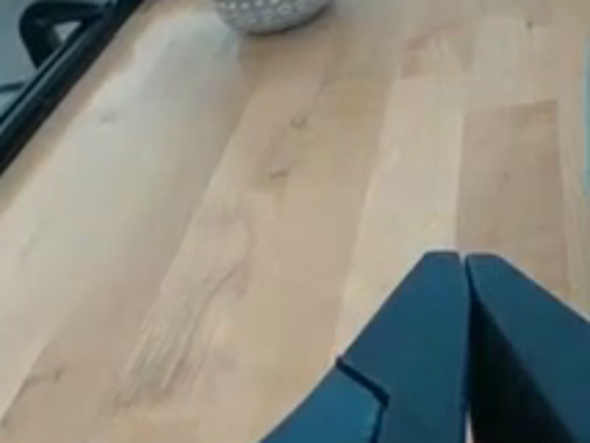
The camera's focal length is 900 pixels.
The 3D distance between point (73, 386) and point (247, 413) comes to 3.5 in.
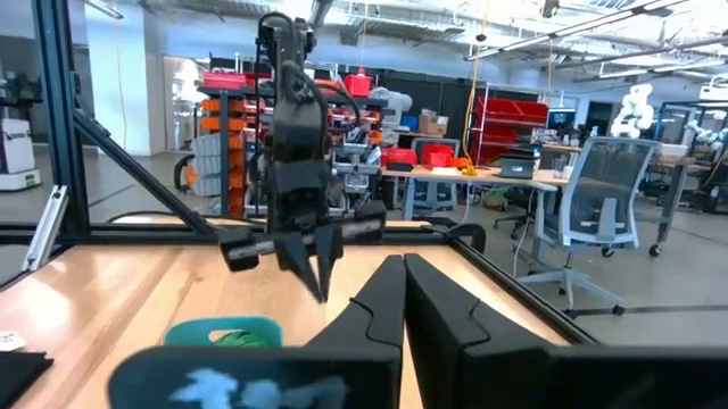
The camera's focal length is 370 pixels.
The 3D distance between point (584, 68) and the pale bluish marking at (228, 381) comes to 247.7 in.
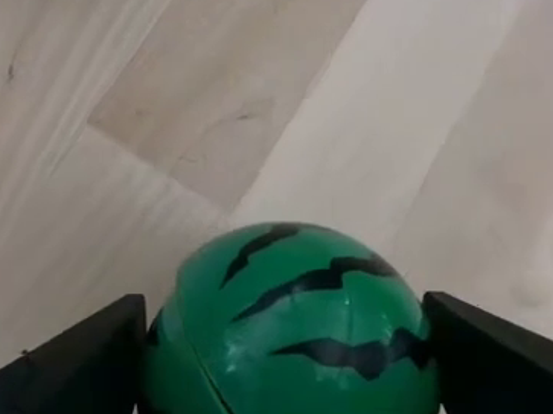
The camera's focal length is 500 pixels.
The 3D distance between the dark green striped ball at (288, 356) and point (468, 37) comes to 5.5 in.
